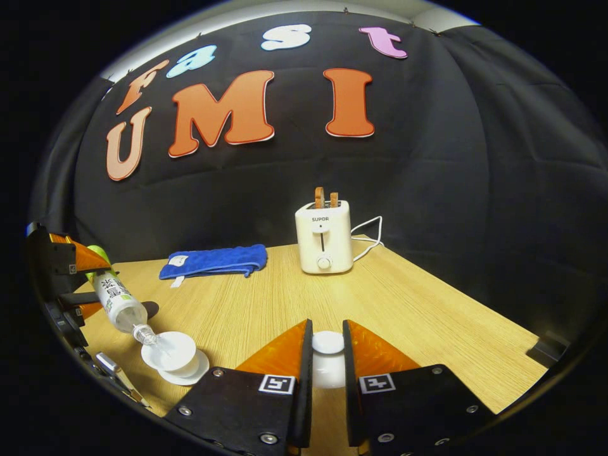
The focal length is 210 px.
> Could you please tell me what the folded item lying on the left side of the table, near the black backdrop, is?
It is a blue cloth that looks like a towel.
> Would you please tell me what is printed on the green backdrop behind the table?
The backdrop is actually black rather than green, and the large letters on it read "Fast UMI".
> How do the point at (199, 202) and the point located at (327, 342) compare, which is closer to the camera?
the point located at (327, 342)
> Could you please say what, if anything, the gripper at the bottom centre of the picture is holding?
The gripper does not appear to be holding anything, as its two orange-tipped fingers are apart, with a white object visible in the gap between them.
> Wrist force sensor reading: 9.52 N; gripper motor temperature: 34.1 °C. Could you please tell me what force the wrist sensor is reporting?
The wrist force sensor is reporting 9.52 N.
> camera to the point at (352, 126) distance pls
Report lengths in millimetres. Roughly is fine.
569 millimeters
